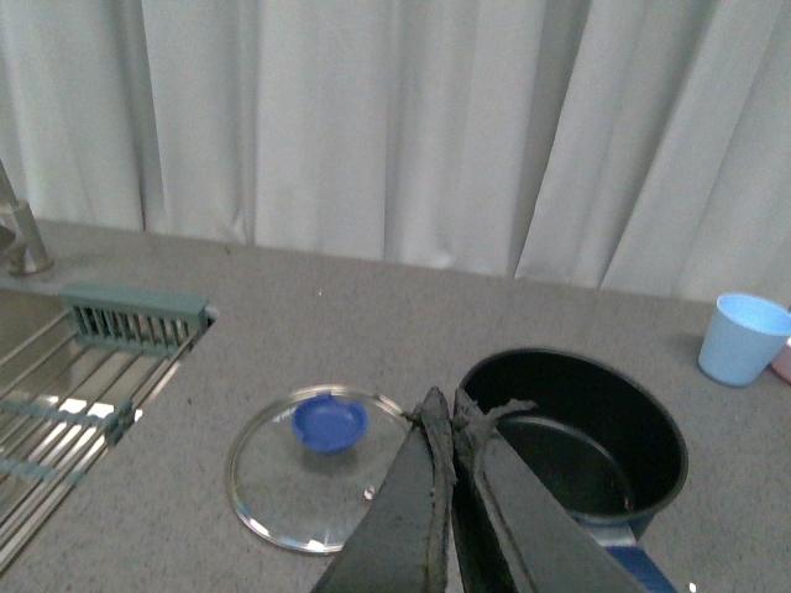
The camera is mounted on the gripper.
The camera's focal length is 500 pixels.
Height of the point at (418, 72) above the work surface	0.264 m
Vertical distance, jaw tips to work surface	0.280 m
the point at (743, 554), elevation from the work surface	0.000 m
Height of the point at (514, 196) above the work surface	0.127 m
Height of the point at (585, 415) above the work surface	0.035 m
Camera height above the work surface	0.350 m
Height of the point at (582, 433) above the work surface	0.015 m
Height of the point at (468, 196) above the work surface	0.120 m
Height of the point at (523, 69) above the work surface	0.280 m
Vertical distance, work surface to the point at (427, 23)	0.318 m
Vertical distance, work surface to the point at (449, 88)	0.251 m
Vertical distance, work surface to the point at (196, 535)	0.000 m
